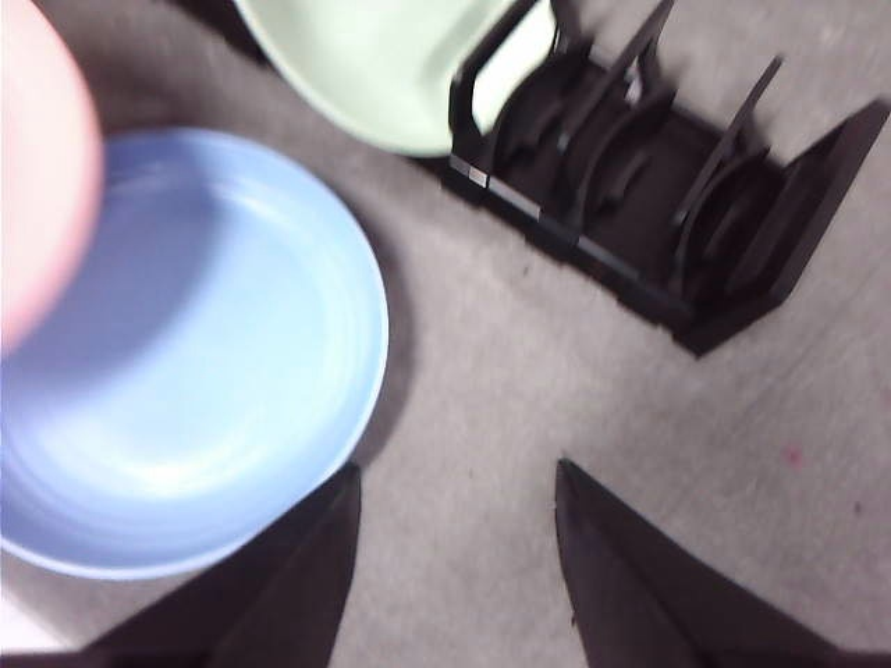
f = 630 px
Input: Using clock directions with 12 straight ahead, is the black plastic slotted dish rack at pixel <728, 216> nearer 9 o'clock or 3 o'clock for someone behind the camera facing the same way?
Output: 3 o'clock
Input: Which side of the blue plate at pixel <196, 386> would you tap to send it away from the middle of the picture, left or right?
Output: right
Input: Which side of the frame, left or right, holds the blue plate at pixel <196, 386>?
Output: left
